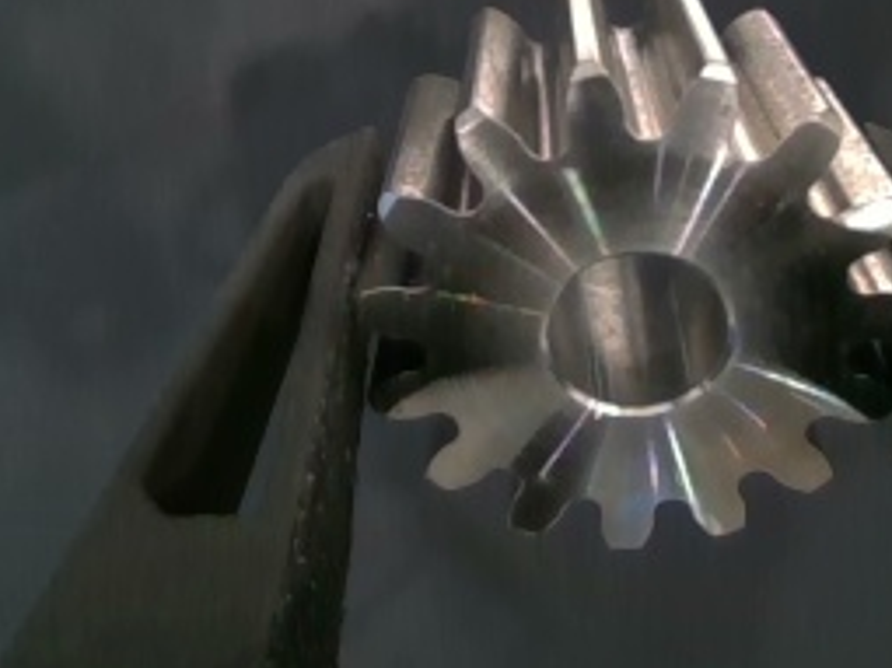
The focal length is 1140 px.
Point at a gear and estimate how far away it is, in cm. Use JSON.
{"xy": [645, 204], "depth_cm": 9.7}
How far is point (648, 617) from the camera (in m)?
0.239
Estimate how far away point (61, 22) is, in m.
0.195
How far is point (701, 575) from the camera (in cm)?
23.4
